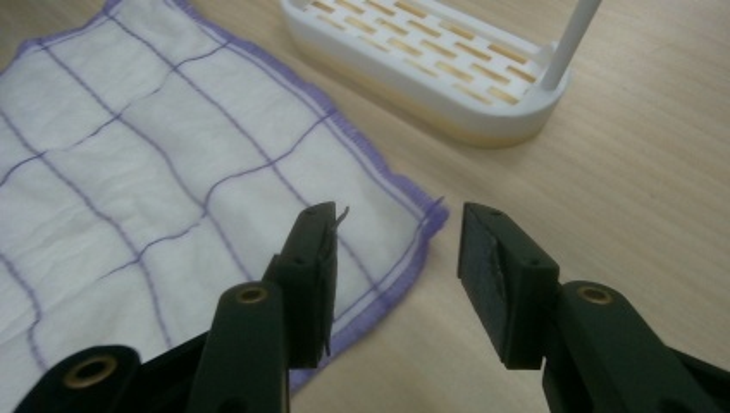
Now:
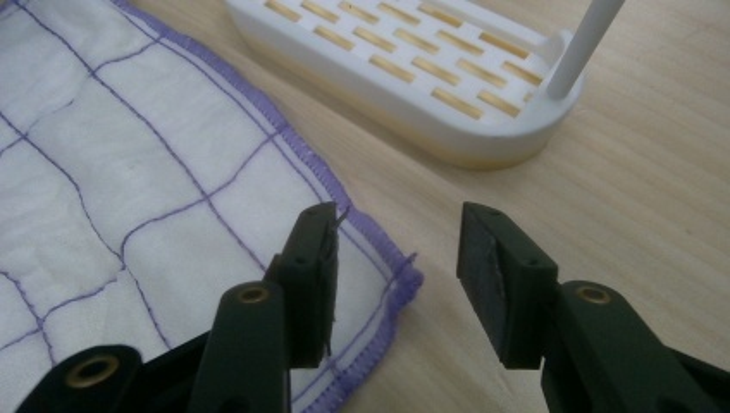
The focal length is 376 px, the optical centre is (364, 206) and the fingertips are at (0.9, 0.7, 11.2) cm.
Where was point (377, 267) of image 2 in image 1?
[411, 211]
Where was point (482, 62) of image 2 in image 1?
[491, 66]
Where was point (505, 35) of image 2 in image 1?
[508, 46]
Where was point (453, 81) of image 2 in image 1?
[468, 80]
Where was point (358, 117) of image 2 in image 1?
[392, 107]
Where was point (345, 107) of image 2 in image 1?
[381, 99]
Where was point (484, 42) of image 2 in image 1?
[492, 51]
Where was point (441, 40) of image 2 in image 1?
[458, 49]
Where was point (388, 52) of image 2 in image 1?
[415, 57]
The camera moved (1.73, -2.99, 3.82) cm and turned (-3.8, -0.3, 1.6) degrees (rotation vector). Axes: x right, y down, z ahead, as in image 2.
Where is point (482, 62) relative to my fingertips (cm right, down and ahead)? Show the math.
Match in image 1: (491, 66)
Lens distortion: small
Without the rotation = (491, 66) rotated by (3.8, 0.3, -1.6) degrees = (492, 33)
Disparity in y = 33 - 62 = -29 px
Pixels from centre = 33 - 206 = -173 px
Depth = (focal length * move down - pixels from centre * move ahead) / disparity = (376 * (-2.99) - (-173) * 3.82) / (-29) = (-1124.24 - (-660.86)) / (-29) = -463.38 / (-29) = 16.0 cm
Right of the camera = (x - centre x) * depth / focal length = (482 - 364) * 16.0 / 376 = 5.0 cm
Down from the camera = (y - centre y) * depth / focal length = (62 - 206) * 16.0 / 376 = -6.1 cm
From the fingertips = (right, down, depth) - fingertips = (5.0, -6.1, 16.0) - (0.9, 0.7, 11.2) = (4.1, -6.8, 4.8) cm
Would closing now pinch that exact spot? no
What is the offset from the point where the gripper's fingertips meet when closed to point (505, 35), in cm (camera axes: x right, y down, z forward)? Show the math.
Match in image 1: (508, 46)
Lens distortion: small
Without the rotation = (508, 46) rotated by (3.8, 0.3, -1.6) degrees = (510, 11)
Disparity in y = 11 - 35 = -24 px
Pixels from centre = 11 - 206 = -195 px
Depth = (focal length * move down - pixels from centre * move ahead) / disparity = (376 * (-2.99) - (-195) * 3.82) / (-24) = (-1124.24 - (-744.9)) / (-24) = -379.34 / (-24) = 15.8 cm
Right of the camera = (x - centre x) * depth / focal length = (505 - 364) * 15.8 / 376 = 5.9 cm
Down from the camera = (y - centre y) * depth / focal length = (35 - 206) * 15.8 / 376 = -7.2 cm
From the fingertips = (right, down, depth) - fingertips = (5.9, -7.2, 15.8) - (0.9, 0.7, 11.2) = (5.0, -7.9, 4.6) cm
Would closing now pinch that exact spot? no
